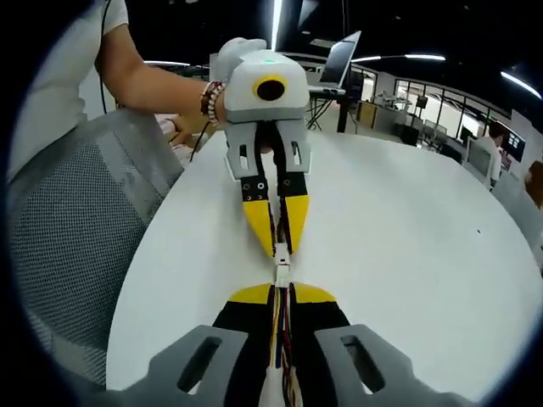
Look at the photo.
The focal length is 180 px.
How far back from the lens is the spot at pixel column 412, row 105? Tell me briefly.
356.3 centimetres or so.
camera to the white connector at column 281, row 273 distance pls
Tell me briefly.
I'd estimate 13.3 centimetres.
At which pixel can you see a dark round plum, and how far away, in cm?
This photo doesn't show any dark round plum.
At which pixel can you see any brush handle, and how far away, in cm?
I can't find the brush handle in this picture.
